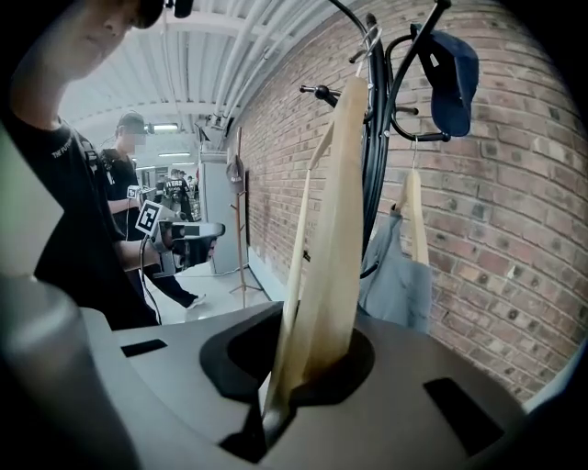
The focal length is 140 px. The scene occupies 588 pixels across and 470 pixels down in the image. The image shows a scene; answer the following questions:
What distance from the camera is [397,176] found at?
39.9cm

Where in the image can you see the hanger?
(335, 240)

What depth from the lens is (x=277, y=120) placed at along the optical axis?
97.5 cm

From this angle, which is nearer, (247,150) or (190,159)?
(247,150)

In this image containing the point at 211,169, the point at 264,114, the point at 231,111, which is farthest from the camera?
the point at 231,111

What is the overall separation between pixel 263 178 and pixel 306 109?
0.779 meters

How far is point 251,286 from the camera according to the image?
163.5cm

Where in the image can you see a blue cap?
(454, 69)

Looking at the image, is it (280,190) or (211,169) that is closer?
(280,190)

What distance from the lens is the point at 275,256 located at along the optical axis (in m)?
1.327

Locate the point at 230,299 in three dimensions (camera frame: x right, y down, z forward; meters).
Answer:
(-0.756, 0.794, 1.482)

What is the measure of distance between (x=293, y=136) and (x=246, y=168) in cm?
114.6

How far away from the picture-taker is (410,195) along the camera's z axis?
174 millimetres

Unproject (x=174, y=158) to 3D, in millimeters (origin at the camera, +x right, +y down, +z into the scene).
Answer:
(-3570, -2251, 3078)

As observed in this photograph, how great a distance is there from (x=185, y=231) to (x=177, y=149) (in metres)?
4.957

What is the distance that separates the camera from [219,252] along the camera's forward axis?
5.712 feet

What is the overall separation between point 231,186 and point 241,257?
2.262ft

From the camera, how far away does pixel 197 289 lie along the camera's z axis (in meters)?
1.542

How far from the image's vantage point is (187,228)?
229mm
